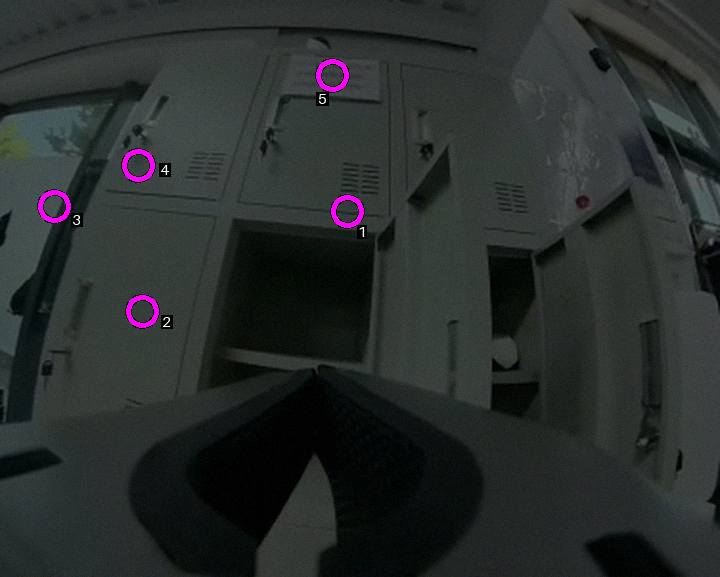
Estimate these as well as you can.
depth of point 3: 106.7cm
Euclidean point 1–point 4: 42.7cm
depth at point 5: 52.3cm
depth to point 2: 39.1cm
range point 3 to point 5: 176.8cm
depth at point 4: 43.1cm
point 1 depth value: 46.3cm
